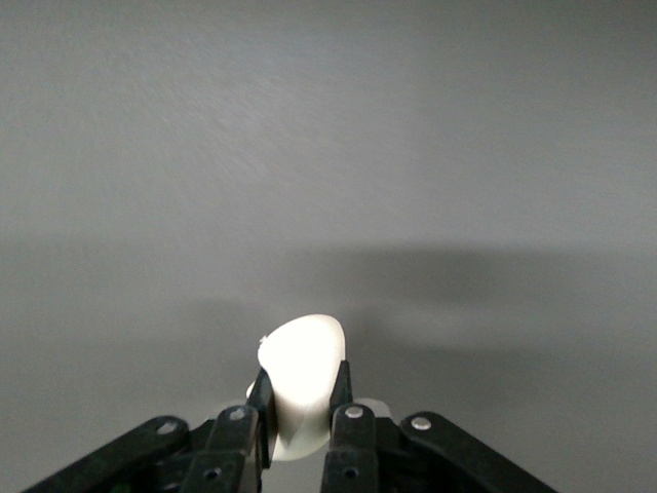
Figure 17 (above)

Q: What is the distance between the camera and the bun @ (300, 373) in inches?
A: 5.5 inches
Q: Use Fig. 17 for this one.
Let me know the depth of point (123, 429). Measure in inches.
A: 9.6 inches
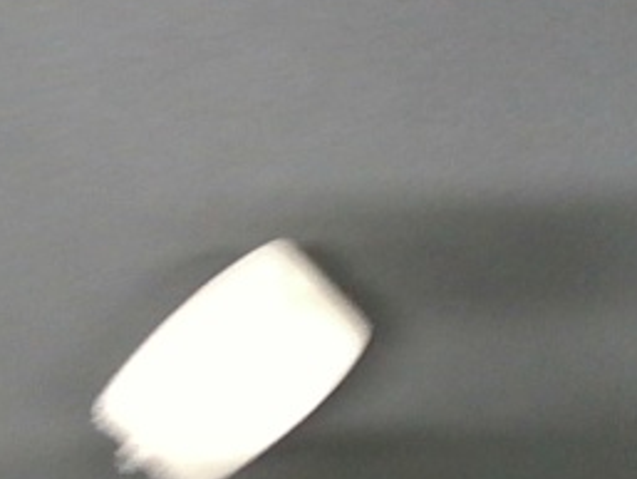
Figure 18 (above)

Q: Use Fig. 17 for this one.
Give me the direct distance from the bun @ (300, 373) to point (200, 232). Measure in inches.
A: 4.6 inches
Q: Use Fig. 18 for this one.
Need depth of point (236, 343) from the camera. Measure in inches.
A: 9.1 inches
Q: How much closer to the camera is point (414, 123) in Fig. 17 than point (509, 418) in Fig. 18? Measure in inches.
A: 2.1 inches
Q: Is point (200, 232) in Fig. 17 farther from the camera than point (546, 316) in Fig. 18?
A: No
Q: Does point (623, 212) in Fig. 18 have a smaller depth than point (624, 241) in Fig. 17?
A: No
